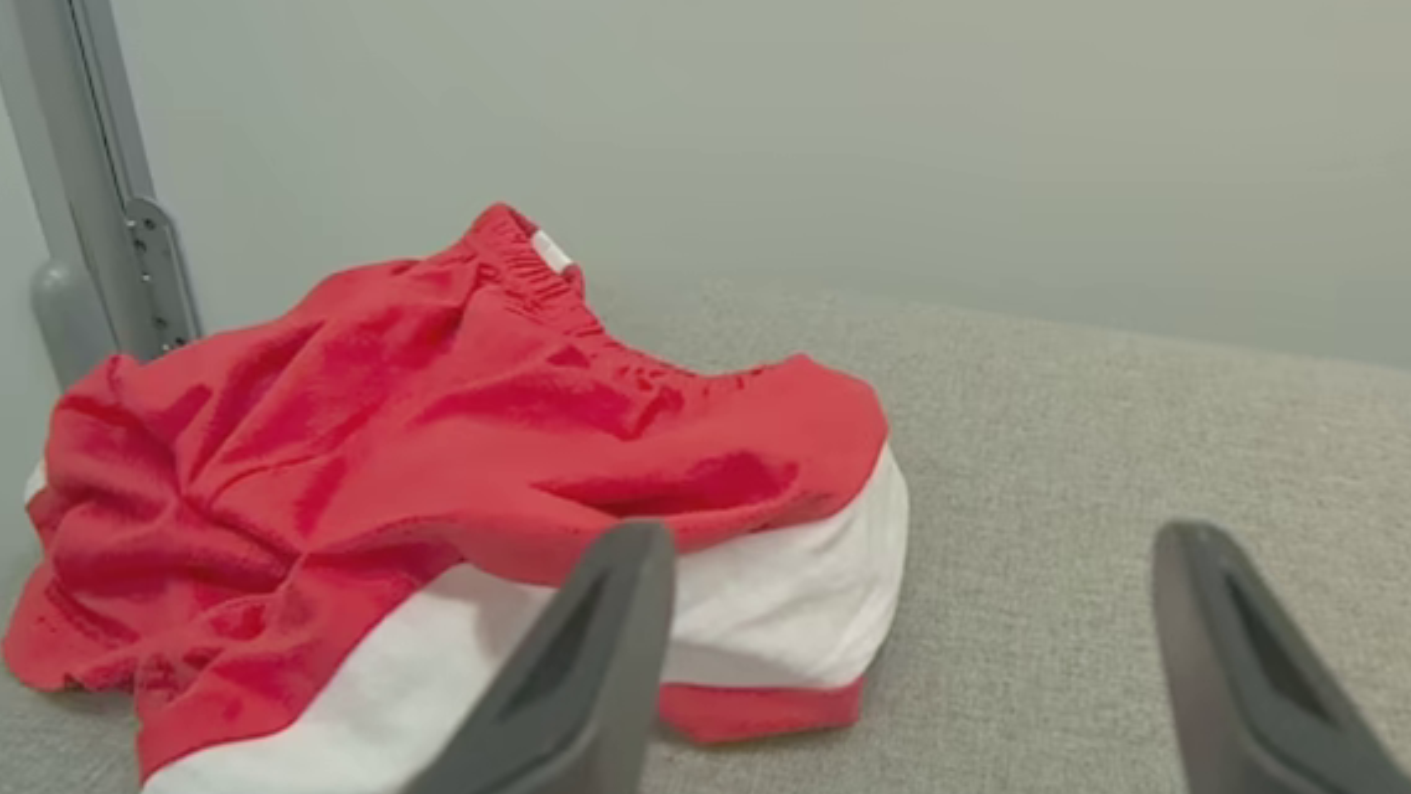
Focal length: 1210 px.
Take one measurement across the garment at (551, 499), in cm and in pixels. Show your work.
Physical size ≈ 21.8 cm
Endpoints: (7, 656), (879, 405)
Apparent size = √((879 - 7)² + (656 - 405)²) = 907 px
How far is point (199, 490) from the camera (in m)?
0.29
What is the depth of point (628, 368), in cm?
35.8
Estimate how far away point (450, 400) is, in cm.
31.7
